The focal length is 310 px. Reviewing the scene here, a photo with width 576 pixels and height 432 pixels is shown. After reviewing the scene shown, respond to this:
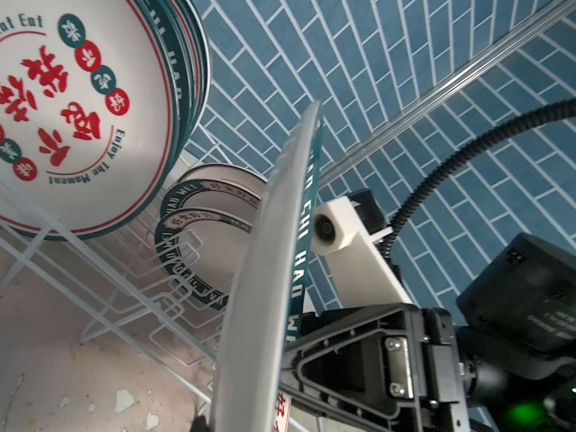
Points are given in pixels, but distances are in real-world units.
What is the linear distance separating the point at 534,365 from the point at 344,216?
12.8 centimetres

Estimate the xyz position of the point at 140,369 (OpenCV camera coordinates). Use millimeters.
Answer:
(-146, 142, 271)

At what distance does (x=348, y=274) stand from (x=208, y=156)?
626 millimetres

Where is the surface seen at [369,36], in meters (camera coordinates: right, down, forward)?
(0.149, -0.332, 0.716)

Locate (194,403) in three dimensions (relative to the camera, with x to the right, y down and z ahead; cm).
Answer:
(-10.2, 19.4, 30.9)

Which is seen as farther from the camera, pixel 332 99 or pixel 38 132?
pixel 332 99

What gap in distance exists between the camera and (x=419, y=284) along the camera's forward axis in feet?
2.76

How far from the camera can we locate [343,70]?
0.76 meters

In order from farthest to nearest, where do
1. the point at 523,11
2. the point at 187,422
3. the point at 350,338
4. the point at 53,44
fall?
the point at 523,11
the point at 187,422
the point at 53,44
the point at 350,338

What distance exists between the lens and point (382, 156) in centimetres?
99.0

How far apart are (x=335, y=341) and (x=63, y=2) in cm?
25.8

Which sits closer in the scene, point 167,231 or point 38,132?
point 38,132

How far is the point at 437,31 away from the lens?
795 mm

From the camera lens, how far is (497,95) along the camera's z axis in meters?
0.91

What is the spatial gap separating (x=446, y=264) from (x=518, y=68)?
1.514ft

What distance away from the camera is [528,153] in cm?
83.7

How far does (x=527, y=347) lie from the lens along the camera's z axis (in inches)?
7.95

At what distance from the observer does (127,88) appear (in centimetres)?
22.1

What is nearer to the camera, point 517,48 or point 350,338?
point 350,338

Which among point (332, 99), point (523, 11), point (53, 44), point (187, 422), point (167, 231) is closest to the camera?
point (53, 44)

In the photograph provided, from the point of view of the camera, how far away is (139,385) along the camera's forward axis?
0.26 metres

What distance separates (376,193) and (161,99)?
31.83 inches

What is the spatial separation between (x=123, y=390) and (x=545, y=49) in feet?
3.52
